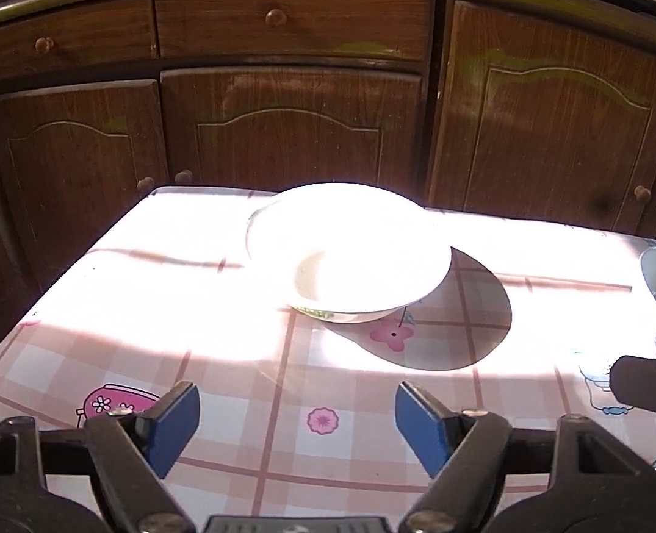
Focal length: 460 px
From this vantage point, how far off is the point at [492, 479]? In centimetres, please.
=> 7.4 cm.
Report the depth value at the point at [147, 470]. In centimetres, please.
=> 7.2 cm.
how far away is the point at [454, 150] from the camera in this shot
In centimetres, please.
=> 60.2 cm.
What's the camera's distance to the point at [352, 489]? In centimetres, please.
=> 23.3 cm.
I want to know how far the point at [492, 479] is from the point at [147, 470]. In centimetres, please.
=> 6.4 cm.
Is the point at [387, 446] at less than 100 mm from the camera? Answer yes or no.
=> No.
